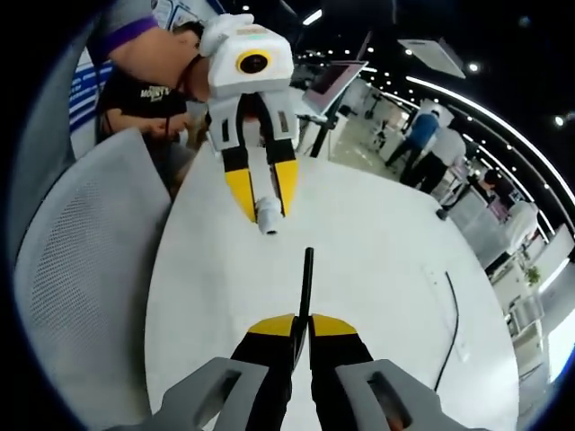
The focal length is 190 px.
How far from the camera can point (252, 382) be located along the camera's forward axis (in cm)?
4.4

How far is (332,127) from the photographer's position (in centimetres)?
66.4

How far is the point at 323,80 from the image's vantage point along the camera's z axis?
57.2 cm

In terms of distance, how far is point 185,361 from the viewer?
150 millimetres

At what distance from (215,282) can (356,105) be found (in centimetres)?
596.4

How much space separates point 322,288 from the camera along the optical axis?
0.949 feet

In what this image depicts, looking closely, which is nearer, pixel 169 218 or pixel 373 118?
pixel 169 218

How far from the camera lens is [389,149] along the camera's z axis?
138.91 inches

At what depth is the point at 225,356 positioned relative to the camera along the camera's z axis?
173 mm

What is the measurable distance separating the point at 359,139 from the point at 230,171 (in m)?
4.870

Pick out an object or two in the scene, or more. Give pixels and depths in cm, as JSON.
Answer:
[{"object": "gland", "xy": [267, 217], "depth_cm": 14.8}]

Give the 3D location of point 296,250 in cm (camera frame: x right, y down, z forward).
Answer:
(0.1, 4.7, 32.8)

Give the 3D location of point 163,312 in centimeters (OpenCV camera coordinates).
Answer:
(-16.7, 11.2, 18.0)

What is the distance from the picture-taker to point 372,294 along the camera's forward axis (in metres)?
0.308

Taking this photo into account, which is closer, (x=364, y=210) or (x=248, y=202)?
(x=248, y=202)

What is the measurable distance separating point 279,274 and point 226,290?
8.5 centimetres

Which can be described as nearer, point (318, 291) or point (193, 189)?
point (318, 291)

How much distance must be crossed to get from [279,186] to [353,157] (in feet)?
11.195
